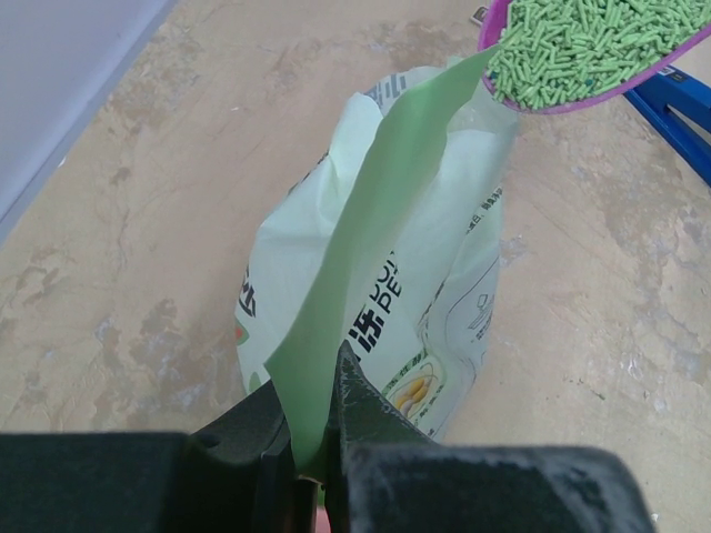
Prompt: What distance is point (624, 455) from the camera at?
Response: 36.0 cm.

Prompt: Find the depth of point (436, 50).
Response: 53.1 cm.

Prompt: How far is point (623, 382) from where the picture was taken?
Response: 38.2 cm.

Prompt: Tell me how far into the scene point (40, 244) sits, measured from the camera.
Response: 44.8 cm.

